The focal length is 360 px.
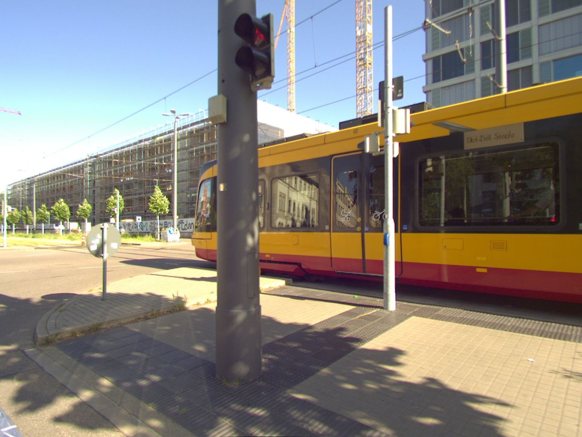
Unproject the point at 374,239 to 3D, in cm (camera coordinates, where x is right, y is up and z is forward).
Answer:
(157, -38, 698)

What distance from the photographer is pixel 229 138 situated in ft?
10.5

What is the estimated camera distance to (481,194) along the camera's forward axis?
5952 millimetres

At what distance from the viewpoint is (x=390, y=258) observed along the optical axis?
680 cm

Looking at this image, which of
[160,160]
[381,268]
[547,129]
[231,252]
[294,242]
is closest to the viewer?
[547,129]

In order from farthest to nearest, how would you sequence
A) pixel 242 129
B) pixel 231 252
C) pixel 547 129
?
pixel 231 252 → pixel 547 129 → pixel 242 129

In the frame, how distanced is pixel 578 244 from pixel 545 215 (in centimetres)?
51

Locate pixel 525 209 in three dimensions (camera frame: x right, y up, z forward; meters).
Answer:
(3.39, 0.13, 5.51)

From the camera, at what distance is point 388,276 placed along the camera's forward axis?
6797mm

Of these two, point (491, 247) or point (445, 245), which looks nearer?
point (491, 247)

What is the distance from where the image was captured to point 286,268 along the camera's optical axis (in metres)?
8.52

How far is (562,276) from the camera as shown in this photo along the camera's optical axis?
520 cm

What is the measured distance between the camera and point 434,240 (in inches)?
248

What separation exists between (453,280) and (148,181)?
7881 centimetres

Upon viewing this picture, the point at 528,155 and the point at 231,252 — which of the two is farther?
the point at 231,252

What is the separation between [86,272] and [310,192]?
26.0ft

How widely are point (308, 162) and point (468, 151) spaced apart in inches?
127

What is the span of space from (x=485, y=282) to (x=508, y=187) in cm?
144

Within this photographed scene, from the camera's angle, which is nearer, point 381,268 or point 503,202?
point 503,202

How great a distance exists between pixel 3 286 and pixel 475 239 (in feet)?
34.3

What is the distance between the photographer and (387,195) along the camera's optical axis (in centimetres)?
554

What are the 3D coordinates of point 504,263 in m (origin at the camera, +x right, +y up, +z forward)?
(3.17, -0.66, 5.65)

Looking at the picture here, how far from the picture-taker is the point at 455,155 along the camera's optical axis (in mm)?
6121
